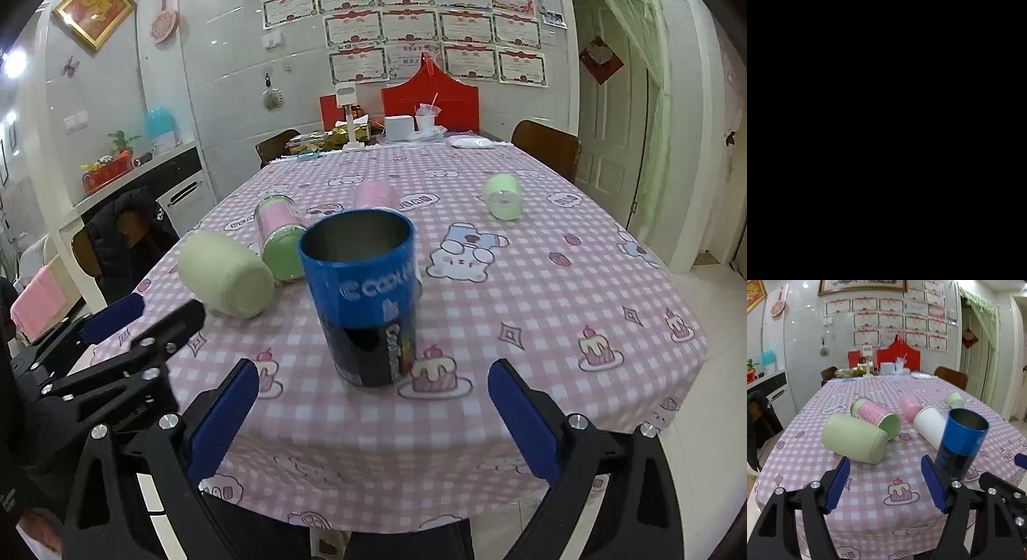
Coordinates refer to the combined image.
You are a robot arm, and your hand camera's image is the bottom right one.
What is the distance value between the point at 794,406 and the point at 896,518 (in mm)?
1718

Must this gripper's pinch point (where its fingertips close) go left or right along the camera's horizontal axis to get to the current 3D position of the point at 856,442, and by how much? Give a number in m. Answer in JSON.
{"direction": "left", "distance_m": 0.045}

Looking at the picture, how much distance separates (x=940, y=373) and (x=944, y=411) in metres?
0.83

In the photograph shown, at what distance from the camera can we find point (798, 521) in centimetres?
11.6

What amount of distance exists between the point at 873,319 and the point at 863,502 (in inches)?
58.59

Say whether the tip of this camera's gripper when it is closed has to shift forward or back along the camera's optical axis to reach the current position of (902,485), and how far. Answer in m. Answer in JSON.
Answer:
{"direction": "forward", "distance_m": 0.065}

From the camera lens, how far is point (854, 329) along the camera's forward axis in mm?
1106

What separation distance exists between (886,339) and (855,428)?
1.32 meters

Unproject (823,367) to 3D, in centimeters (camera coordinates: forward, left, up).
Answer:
(124.3, 68.2, 56.8)

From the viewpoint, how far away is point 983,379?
180.8 cm

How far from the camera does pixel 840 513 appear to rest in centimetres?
14.5

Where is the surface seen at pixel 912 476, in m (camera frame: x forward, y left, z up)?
(0.211, -0.044, -0.095)

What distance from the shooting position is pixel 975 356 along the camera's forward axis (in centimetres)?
178.7

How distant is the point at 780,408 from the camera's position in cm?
107.7

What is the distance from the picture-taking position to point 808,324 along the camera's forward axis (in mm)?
953

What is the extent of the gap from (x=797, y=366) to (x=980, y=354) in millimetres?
2748

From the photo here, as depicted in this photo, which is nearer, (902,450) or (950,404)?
(902,450)

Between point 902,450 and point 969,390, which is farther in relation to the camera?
point 969,390

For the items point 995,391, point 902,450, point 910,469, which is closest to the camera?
point 910,469

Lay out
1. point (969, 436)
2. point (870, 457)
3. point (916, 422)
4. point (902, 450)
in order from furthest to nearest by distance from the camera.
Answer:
1. point (916, 422)
2. point (902, 450)
3. point (870, 457)
4. point (969, 436)

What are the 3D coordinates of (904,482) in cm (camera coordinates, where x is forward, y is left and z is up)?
(19.9, -2.9, -10.2)

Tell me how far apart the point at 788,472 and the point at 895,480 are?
0.21 m

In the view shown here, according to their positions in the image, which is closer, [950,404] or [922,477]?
[922,477]

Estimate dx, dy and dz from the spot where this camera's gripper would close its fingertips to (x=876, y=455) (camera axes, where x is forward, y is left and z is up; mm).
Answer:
(82, 15, -20)

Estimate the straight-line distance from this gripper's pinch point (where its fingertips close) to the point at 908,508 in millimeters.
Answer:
97

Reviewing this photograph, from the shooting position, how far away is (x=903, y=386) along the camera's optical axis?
2.295 feet

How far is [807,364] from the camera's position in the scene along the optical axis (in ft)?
3.87
